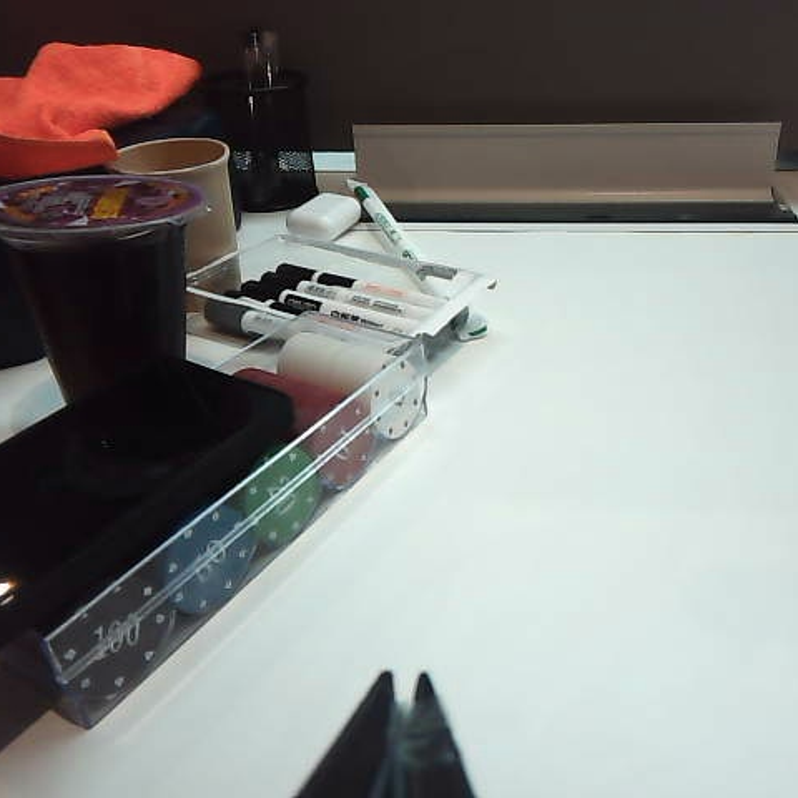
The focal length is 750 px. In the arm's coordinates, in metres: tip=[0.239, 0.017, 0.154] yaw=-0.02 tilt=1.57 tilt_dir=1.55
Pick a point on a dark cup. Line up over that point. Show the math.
Dark cup: at (93, 291)
Spot straight below the gripper: below the picture
Offset right in the picture ≈ -0.146 m
Offset up in the picture ≈ 0.221 m
Picture right, in the arm's axes = (cos(yaw), sin(yaw)) = (cos(-0.02), sin(-0.02)) = (1.000, -0.020)
Picture up, in the arm's axes = (-sin(yaw), cos(yaw)) = (0.020, 1.000)
Move = offset right × picture right + offset up × picture up = -0.146 × (1.000, -0.020) + 0.221 × (0.020, 1.000) = (-0.142, 0.224) m
New position = tip + move = (0.239, 0.017) + (-0.142, 0.224) = (0.097, 0.241) m
Length of the move = √((-0.142)² + 0.224²) = 0.265 m
Lined up already (within 0.02 m)? 0.265 ≥ 0.02, so no
